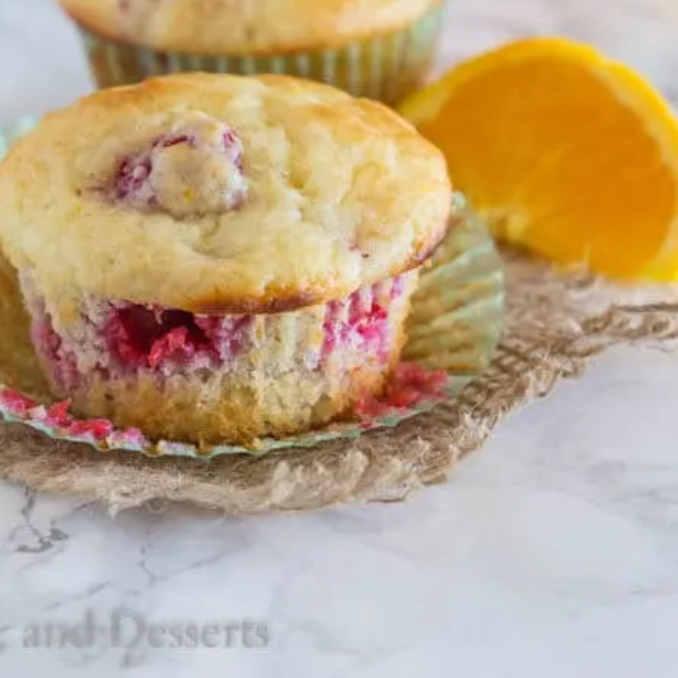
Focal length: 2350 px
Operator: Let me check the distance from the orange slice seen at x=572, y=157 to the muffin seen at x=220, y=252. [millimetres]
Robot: 87
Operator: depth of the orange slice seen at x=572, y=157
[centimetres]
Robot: 41.0
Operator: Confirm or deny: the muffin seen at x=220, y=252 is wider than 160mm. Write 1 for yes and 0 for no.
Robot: 0
